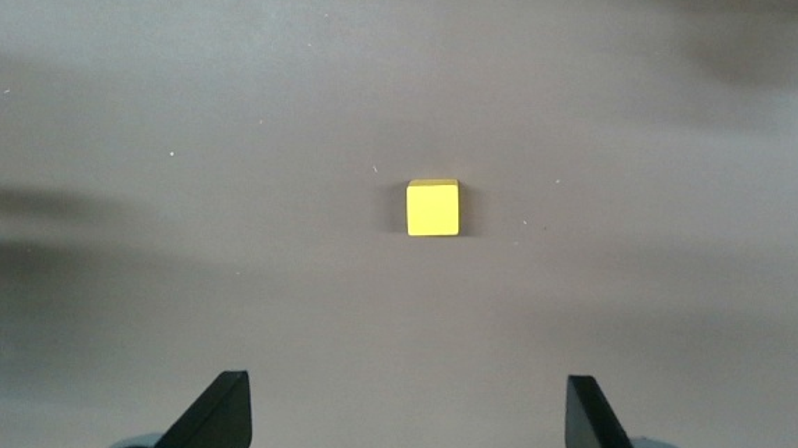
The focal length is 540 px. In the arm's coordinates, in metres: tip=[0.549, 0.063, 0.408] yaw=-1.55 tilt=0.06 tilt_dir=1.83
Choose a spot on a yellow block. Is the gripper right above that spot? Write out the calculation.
Yellow block: pixel (432, 198)
Spot straight below the gripper: (455, 205)
Gap right in the image ≈ -0.022 m
Gap up in the image ≈ 0.007 m
Image right, in the arm's axes = (cos(yaw), sin(yaw)) = (cos(-1.55), sin(-1.55)) = (0.021, -1.000)
Image up, in the arm's axes = (-sin(yaw), cos(yaw)) = (1.000, 0.021)
Move = gap right * image right + gap up * image up = -0.022 * (0.021, -1.000) + 0.007 * (1.000, 0.021) = (0.007, 0.022) m
Target = tip + move = (0.549, 0.063) + (0.007, 0.022) = (0.556, 0.085) m
Length of the move = sqrt(0.007^2 + 0.022^2) = 0.023 m
Lined up (within 0.02 m)? 0.023 >= 0.02, so no
